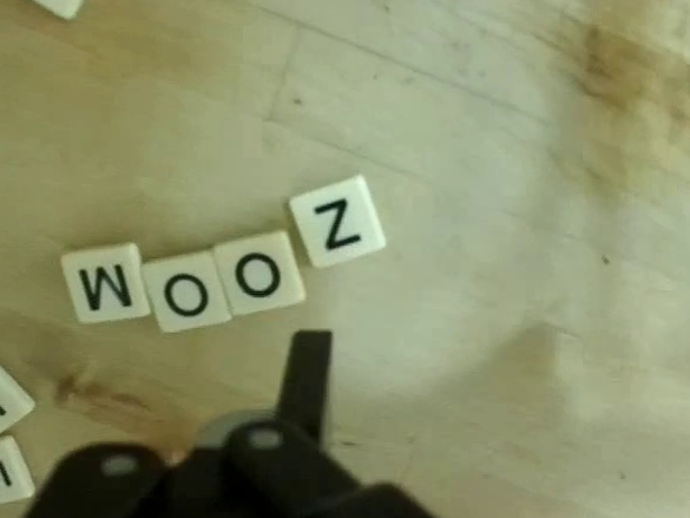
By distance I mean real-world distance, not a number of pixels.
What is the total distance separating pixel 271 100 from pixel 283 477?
0.366 feet

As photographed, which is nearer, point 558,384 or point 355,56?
point 355,56

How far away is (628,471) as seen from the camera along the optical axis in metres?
0.231

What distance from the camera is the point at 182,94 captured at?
200 mm

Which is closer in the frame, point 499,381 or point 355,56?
point 355,56

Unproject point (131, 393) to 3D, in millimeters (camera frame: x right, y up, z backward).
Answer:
(-56, -36, -228)

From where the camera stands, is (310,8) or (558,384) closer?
(310,8)

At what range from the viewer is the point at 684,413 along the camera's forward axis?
0.225m

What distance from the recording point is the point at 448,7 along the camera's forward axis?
19.2 centimetres

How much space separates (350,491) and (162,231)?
125 millimetres

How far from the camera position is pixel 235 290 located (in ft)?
0.701

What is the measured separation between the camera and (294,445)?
0.118 meters

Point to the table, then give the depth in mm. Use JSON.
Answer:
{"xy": [545, 128], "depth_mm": 200}

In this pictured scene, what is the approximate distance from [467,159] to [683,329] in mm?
71

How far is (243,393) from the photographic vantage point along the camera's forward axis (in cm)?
22.7

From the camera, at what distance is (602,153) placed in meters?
0.202

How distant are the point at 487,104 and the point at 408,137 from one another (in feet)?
0.064

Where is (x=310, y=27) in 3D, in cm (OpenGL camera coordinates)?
(-0.8, 5.1, -19.5)
